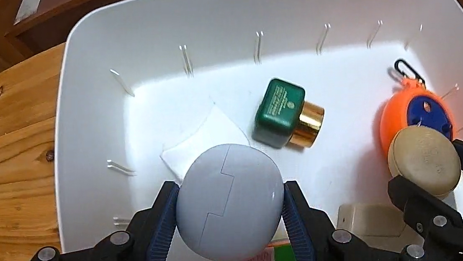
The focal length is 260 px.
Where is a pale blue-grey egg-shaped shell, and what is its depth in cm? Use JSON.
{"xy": [228, 211], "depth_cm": 9.8}
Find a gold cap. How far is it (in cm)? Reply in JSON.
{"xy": [309, 124], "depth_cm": 16.0}
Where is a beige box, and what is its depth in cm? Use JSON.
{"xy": [370, 219], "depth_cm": 14.2}
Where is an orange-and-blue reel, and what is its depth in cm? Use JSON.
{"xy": [416, 114], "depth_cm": 15.7}
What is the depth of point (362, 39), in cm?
20.9
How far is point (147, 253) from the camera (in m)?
0.070
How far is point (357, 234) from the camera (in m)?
0.139
